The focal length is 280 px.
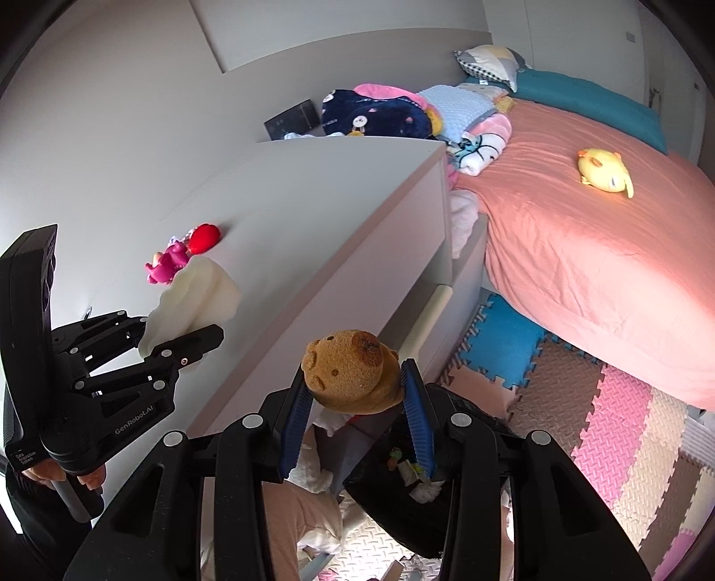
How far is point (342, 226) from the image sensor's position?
258mm

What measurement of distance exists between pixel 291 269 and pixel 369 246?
8.4 centimetres

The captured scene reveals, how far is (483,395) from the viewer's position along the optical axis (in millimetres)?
797

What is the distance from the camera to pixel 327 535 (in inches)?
18.20

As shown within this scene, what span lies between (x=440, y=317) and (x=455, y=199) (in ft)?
1.03

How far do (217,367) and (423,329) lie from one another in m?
0.41

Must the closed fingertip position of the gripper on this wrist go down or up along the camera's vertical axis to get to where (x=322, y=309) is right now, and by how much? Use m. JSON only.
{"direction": "up", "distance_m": 0.029}

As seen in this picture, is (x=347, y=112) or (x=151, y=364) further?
(x=347, y=112)

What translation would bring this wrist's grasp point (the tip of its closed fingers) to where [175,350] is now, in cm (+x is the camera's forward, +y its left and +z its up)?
(0.9, 11.1, 0.7)

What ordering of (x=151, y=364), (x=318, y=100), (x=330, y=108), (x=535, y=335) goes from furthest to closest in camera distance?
1. (x=535, y=335)
2. (x=318, y=100)
3. (x=330, y=108)
4. (x=151, y=364)

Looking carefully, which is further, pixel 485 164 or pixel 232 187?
pixel 485 164

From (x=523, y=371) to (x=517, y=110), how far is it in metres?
1.27

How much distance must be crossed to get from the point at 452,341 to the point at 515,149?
0.72m

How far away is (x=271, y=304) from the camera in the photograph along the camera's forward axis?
222 millimetres

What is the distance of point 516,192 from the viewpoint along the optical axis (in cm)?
61.9

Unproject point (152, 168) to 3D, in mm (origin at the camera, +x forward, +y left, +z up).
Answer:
(410, 436, 282)

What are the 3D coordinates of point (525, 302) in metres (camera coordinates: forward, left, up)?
(0.762, -0.538, -0.005)

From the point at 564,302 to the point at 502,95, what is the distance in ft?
3.81

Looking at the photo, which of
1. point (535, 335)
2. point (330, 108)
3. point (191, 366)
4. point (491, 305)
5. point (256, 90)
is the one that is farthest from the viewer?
point (491, 305)

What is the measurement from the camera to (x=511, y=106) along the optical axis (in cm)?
101.5

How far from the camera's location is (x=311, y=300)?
0.24 meters

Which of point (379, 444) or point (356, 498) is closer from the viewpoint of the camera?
point (356, 498)

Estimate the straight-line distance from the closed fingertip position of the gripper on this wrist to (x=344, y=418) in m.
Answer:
0.65

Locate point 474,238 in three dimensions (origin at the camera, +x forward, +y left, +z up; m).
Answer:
(0.640, -0.297, 0.157)

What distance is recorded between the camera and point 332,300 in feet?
0.86

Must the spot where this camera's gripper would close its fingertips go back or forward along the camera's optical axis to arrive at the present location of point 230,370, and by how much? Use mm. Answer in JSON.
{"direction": "forward", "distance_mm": 65}

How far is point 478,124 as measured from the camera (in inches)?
28.76
